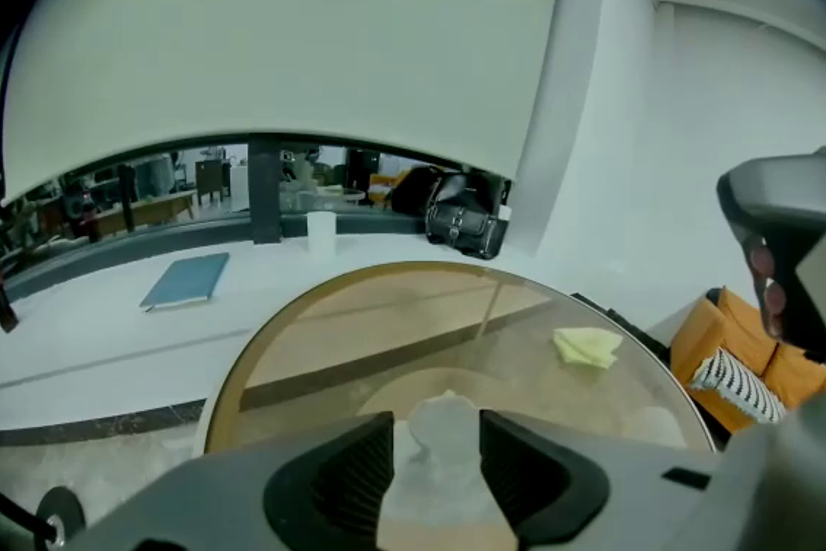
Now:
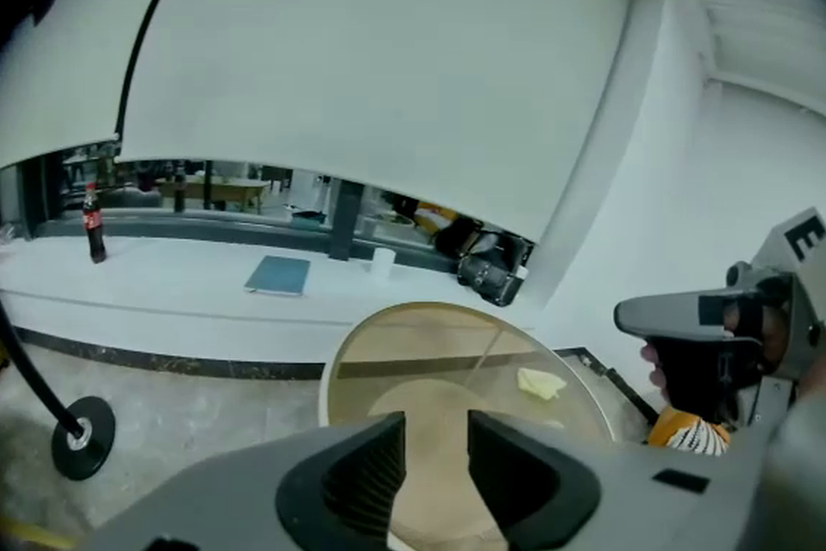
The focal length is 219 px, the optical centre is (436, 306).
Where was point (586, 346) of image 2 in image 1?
[578, 291]
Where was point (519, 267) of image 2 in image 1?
[500, 207]
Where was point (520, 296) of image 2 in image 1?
[506, 246]
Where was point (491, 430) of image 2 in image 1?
on the gripper
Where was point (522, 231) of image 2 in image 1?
[492, 167]
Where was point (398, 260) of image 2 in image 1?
[345, 227]
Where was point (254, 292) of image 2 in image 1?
[151, 310]
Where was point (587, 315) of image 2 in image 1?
[578, 257]
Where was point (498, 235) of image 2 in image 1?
[466, 175]
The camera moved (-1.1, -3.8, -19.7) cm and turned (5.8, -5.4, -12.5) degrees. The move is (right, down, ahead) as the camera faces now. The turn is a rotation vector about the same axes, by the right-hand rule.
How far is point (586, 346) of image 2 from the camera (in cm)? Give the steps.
Match in image 1: (578, 291)
Lens distortion: too large to triangulate
Depth by eye ~ 167.8 cm
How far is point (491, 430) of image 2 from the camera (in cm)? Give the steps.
Match in image 1: it moves with the camera, so can't triangulate
Depth by eye ~ 9.0 cm
